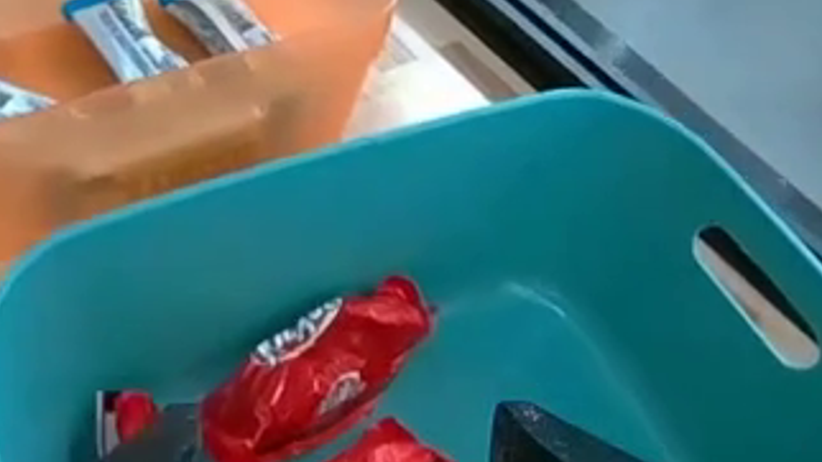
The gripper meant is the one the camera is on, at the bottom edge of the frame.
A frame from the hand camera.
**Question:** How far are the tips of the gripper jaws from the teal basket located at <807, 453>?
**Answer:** It measures 16.6 cm.

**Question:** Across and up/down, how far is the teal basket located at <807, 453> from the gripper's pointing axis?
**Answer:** It's 12.4 cm to the right and 5.6 cm down.

